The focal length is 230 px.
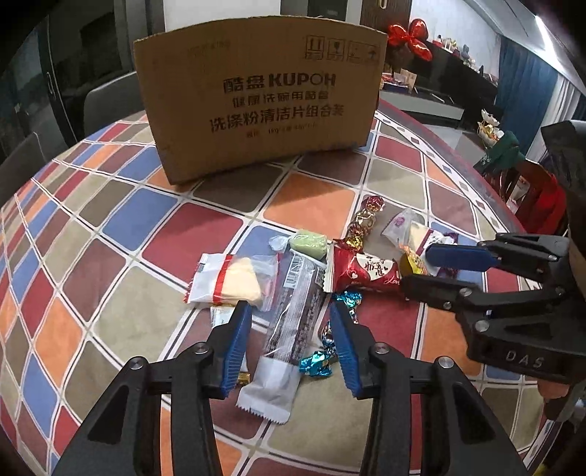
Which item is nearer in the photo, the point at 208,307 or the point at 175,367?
the point at 175,367

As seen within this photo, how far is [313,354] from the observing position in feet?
0.385

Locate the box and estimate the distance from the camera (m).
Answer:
[260, 95], 0.156 m

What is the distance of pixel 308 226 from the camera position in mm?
180

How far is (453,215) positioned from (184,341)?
27.8 cm

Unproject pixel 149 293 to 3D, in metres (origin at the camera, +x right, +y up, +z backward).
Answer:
(-0.103, -0.033, -0.140)

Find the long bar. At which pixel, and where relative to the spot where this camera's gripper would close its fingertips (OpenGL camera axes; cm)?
(293,322), offset (0.2, -0.6, 1.0)

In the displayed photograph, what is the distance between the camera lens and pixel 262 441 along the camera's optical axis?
9.3cm

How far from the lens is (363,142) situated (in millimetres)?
240

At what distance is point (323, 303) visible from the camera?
0.472ft

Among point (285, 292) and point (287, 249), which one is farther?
point (287, 249)

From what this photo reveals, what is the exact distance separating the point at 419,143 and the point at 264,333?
0.348 m

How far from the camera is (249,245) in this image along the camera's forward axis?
6.60 inches

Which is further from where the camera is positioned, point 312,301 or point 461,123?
point 461,123

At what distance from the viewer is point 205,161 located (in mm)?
189

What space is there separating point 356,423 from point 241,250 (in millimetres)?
143

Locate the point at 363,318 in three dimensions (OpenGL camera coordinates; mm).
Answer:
(49, -46, -139)

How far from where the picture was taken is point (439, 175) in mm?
243

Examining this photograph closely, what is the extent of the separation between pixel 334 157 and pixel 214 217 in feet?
0.493
